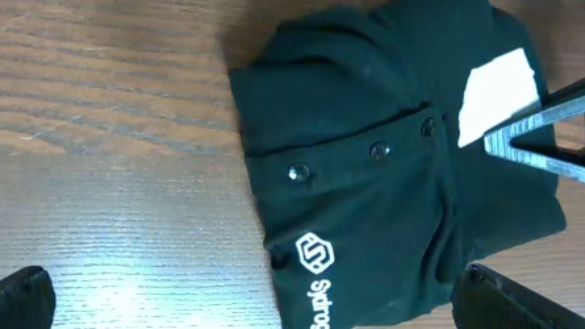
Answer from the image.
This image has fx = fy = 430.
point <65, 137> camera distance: 26.5 cm.
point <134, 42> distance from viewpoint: 27.5 cm.
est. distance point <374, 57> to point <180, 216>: 16.5 cm.
